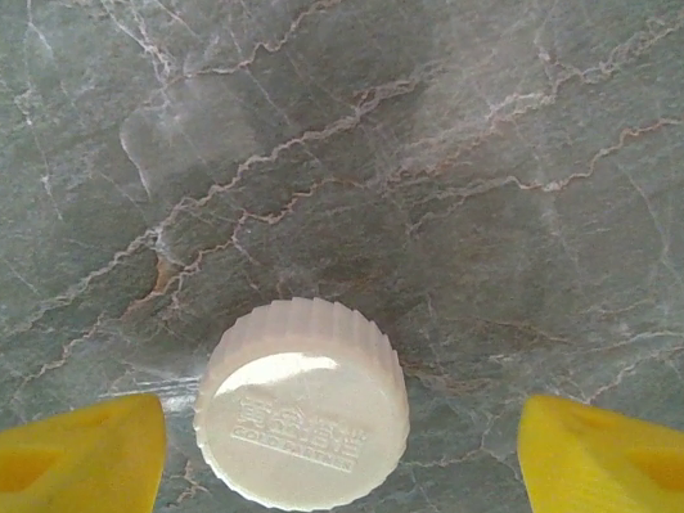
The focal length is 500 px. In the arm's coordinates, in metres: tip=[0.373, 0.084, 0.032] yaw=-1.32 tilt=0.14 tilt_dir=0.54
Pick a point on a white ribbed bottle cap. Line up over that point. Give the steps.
White ribbed bottle cap: pixel (301, 403)
Where the gripper would land: (342, 418)
Error right in the picture ≈ -0.008 m
Error up in the picture ≈ 0.005 m
Picture right, in the arm's axes = (cos(yaw), sin(yaw)) = (cos(-1.32), sin(-1.32)) = (0.248, -0.969)
Picture up, in the arm's axes = (-sin(yaw), cos(yaw)) = (0.969, 0.248)
Move = error right * picture right + error up * picture up = -0.008 * (0.248, -0.969) + 0.005 * (0.969, 0.248) = (0.003, 0.009) m
Goal = tip + move = (0.373, 0.084) + (0.003, 0.009) = (0.376, 0.093) m
Length of the move = sqrt(0.003^2 + 0.009^2) = 0.009 m
Lined up already (within 0.02 m)? 0.009 < 0.02, so yes
